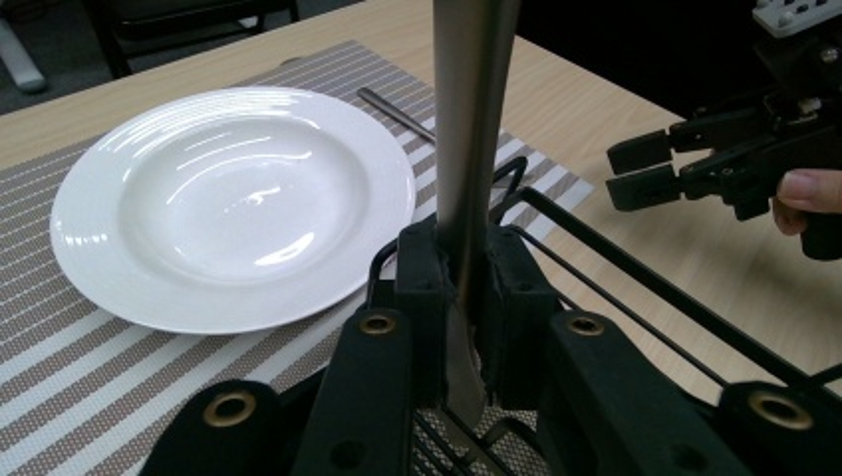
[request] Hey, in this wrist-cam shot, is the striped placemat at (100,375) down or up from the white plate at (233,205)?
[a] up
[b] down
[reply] b
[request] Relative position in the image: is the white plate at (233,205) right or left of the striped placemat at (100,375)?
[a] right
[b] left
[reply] a
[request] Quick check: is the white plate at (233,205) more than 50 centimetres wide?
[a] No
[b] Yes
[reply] a
